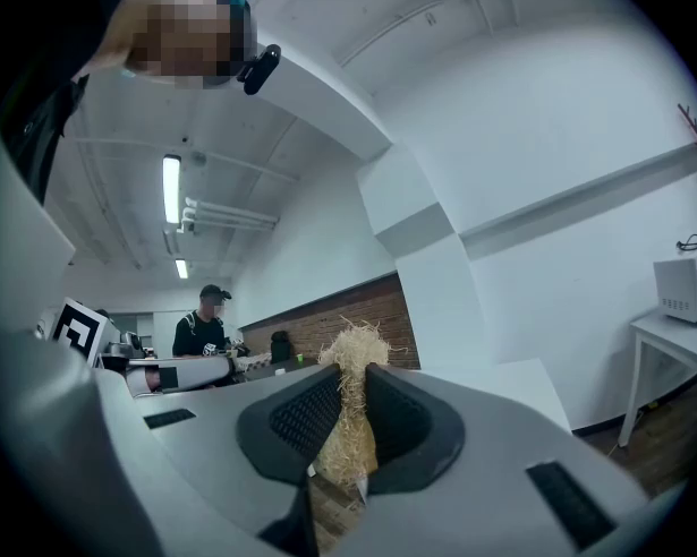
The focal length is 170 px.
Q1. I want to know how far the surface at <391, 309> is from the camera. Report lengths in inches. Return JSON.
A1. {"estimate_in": 51.2}

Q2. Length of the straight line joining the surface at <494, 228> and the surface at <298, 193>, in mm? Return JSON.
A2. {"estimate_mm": 2111}

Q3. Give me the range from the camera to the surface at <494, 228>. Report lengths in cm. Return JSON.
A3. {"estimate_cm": 80.6}

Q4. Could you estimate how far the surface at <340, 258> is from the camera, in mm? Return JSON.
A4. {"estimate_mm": 1486}

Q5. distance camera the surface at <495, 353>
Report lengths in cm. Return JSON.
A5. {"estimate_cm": 78.1}

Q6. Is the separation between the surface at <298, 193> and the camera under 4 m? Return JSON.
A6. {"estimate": true}

